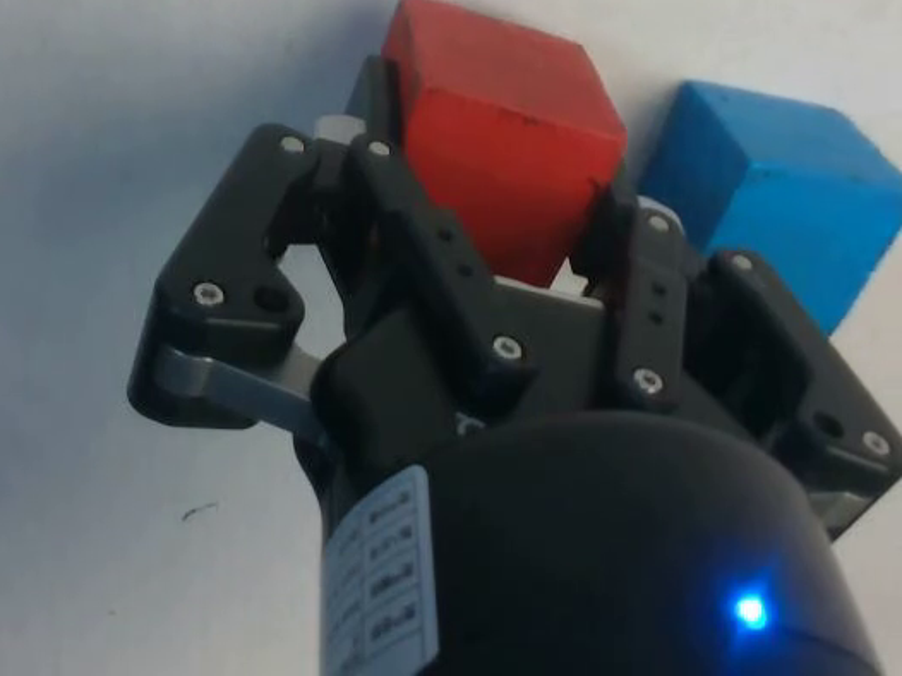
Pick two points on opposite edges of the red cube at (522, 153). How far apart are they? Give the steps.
Real size ≈ 4.5 cm
Endpoints: (404, 117), (609, 180)
Size in pixels = √((609 - 404)² + (180 - 117)²) = 214 px
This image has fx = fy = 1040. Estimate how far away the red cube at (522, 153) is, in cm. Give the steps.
Depth = focal length · real size / size in pixels = 1040 · 4.5 / 214 = 21.9 cm
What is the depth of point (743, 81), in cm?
30.0
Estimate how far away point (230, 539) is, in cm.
40.4
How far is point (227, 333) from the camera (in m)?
0.15
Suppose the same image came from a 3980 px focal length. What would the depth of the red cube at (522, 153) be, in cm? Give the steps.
Depth = focal length · real size / size in pixels = 3980 · 4.5 / 214 = 83.7 cm
